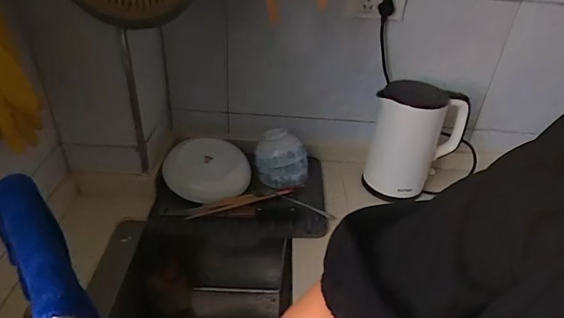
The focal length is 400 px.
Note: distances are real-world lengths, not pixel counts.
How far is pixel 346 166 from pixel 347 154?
0.030 m

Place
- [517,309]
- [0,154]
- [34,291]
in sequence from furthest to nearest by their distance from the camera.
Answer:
[0,154]
[34,291]
[517,309]

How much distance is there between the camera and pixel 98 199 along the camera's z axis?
84.5 centimetres

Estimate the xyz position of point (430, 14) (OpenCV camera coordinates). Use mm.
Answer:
(312, -302, 839)

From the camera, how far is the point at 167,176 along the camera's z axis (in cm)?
81.0

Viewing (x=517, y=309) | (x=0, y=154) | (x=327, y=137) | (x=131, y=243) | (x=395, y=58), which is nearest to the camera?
(x=517, y=309)

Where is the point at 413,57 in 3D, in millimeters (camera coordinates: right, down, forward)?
(286, -219, 867)

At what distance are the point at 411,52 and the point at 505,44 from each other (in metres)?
0.202

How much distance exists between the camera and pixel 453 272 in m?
0.271

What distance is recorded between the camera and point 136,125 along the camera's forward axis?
0.798 meters

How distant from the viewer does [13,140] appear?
606 millimetres

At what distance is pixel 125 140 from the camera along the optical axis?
81.2 cm

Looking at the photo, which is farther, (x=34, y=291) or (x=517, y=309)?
(x=34, y=291)

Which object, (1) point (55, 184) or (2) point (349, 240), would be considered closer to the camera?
(2) point (349, 240)

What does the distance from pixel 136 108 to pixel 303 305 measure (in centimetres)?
57.6

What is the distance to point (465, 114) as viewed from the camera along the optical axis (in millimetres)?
858

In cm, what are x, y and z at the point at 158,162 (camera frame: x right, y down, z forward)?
(-30.2, 0.8, 97.7)

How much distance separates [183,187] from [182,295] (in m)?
0.233

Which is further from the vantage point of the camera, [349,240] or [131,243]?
[131,243]

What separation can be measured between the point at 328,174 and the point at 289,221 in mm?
231

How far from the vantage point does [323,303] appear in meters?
0.321

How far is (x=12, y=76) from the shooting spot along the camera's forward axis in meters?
0.561

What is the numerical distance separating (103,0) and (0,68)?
17.9 cm
